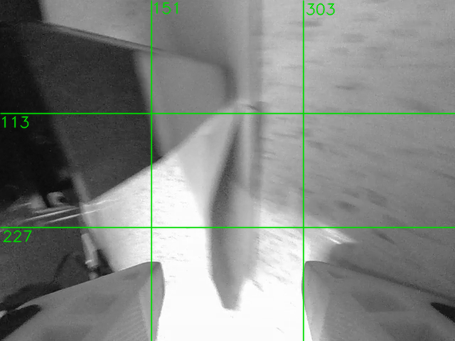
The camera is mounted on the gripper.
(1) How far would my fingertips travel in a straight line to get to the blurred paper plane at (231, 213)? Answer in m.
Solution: I estimate 0.037 metres.
